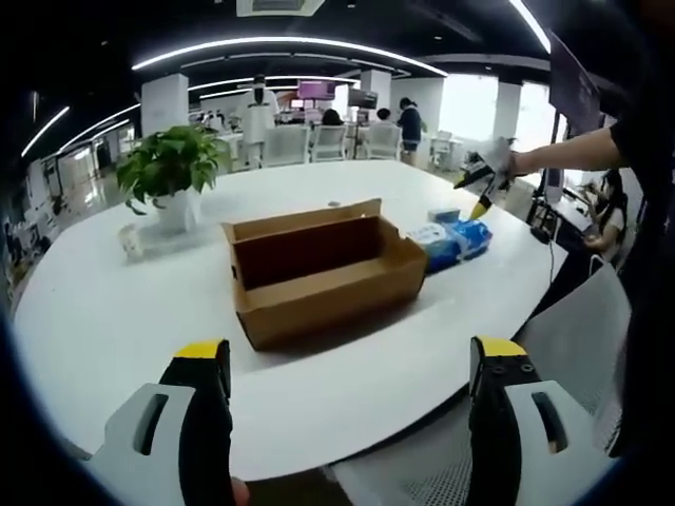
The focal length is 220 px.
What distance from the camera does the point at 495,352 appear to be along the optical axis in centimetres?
7.9

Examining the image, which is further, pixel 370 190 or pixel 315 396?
pixel 370 190

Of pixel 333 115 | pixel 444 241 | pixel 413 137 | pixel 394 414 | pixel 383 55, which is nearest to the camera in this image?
pixel 394 414

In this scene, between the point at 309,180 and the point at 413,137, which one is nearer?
the point at 309,180

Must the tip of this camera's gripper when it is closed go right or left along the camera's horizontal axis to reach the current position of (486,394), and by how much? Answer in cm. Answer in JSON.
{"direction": "right", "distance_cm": 5.4}

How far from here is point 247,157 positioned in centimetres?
232.2

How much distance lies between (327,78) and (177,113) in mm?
4539

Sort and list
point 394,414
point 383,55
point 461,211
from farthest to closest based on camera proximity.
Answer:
point 383,55 > point 461,211 > point 394,414

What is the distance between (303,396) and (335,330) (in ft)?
0.382

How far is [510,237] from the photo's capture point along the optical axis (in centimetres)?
59.4

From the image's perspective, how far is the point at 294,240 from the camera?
1.264 ft

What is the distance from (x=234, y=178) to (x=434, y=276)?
0.953 meters

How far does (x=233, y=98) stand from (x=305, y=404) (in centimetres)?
737.1

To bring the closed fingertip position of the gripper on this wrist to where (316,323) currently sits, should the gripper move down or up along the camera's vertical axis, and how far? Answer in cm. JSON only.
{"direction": "down", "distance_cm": 5.9}

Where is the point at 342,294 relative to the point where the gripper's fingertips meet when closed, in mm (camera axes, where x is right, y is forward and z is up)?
(-4, 158, -15)

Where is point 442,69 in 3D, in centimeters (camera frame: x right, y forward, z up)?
(249.5, 411.3, 456.7)

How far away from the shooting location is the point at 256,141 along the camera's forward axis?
83.97 inches

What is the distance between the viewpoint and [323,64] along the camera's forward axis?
4818mm

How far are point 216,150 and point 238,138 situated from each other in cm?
280.3

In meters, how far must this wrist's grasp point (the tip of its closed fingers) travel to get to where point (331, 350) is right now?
0.193

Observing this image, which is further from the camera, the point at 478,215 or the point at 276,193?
the point at 276,193

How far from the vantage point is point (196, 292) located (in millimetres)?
349

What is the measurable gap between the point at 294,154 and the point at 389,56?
4.158 m

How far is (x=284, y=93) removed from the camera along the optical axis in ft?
17.328

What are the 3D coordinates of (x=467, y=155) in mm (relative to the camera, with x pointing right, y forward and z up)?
(2668, 4155, 1946)

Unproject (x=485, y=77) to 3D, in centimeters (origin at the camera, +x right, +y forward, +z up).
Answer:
(328.5, 339.9, 393.6)

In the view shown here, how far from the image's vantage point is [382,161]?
1.292 meters
